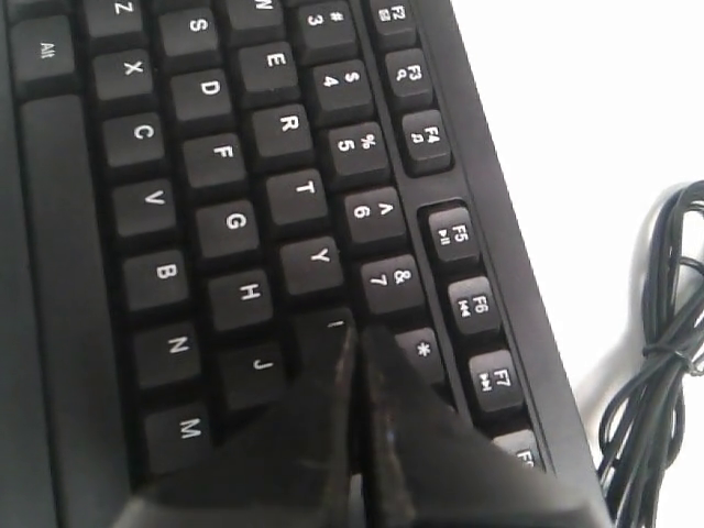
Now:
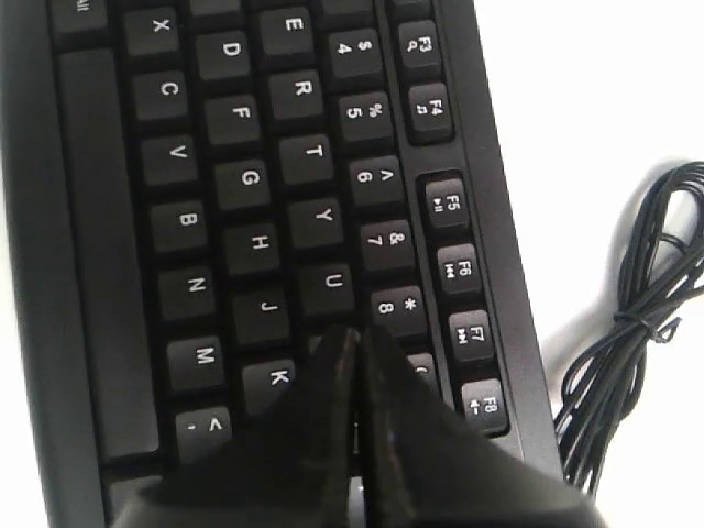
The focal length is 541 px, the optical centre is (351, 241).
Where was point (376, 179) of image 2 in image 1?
[375, 214]
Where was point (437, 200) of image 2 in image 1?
[442, 232]
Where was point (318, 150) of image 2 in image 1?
[309, 186]
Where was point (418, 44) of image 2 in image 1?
[407, 73]
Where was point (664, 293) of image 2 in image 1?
[693, 321]
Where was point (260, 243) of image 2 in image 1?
[249, 293]
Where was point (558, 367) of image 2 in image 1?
[592, 413]
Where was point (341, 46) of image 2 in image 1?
[327, 79]
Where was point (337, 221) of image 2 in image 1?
[334, 262]
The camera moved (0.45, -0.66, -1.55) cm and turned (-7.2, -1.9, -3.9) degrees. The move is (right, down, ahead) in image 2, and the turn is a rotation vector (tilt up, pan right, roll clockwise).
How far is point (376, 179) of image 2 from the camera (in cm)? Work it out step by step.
Same point in image 1: (375, 214)
Lens distortion: small
Corrected for the turn = (375, 214) rotated by (7.2, 1.9, 3.9) degrees = (398, 147)
Disparity in y = 147 − 179 = -32 px
Pixels from centre = 147 − 241 = -94 px
Depth = (focal length × move down − pixels from centre × move ahead) ÷ disparity = (541 × (-0.66) − (-94) × (-1.55)) ÷ (-32) = (-357.06 − 145.7) ÷ (-32) = -502.76 ÷ (-32) = 15.7 cm
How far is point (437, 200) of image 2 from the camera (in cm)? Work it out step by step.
Same point in image 1: (442, 232)
Lens distortion: small
Corrected for the turn = (442, 232) rotated by (7.2, 1.9, 3.9) degrees = (464, 170)
Disparity in y = 170 − 200 = -30 px
Pixels from centre = 170 − 241 = -71 px
Depth = (focal length × move down − pixels from centre × move ahead) ÷ disparity = (541 × (-0.66) − (-71) × (-1.55)) ÷ (-30) = (-357.06 − 110.05) ÷ (-30) = -467.11 ÷ (-30) = 15.6 cm
